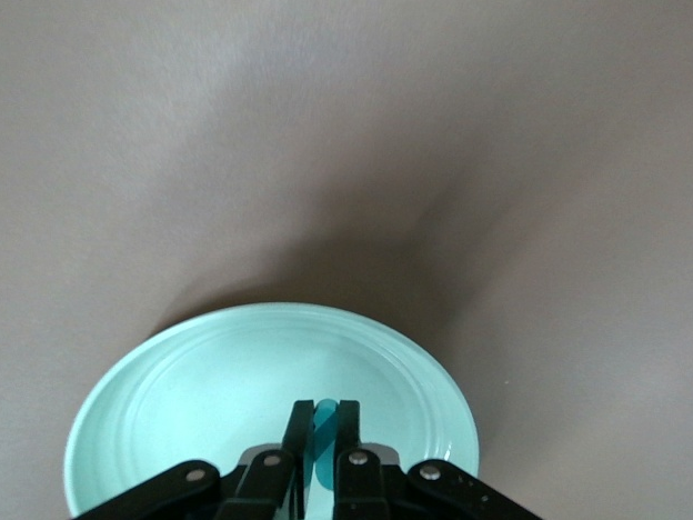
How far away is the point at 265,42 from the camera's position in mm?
167

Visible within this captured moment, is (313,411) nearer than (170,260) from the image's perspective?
Yes

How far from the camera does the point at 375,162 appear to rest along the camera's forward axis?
18.6 centimetres

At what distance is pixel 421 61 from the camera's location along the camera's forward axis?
0.17 meters

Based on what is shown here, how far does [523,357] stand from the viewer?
8.93 inches

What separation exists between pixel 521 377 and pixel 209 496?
7.07 inches

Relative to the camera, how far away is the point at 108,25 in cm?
16.0

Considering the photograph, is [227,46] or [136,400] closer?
[227,46]

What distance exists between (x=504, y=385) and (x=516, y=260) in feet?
0.23

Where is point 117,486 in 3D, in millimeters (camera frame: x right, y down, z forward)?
(-113, 111, 211)

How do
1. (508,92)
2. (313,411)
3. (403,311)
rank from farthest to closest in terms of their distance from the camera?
(403,311) > (508,92) > (313,411)

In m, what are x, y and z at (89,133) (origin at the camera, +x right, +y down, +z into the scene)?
(-0.102, -0.050, 0.171)

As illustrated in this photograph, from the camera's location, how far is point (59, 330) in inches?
7.73

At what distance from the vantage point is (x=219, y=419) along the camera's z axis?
0.703 ft

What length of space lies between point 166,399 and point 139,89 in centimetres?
13.9

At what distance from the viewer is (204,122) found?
17.4 centimetres

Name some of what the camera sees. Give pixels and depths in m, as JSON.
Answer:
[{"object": "green plate", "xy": [160, 380], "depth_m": 0.200}, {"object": "teal letter", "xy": [323, 435], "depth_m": 0.148}]

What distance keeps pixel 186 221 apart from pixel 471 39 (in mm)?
141
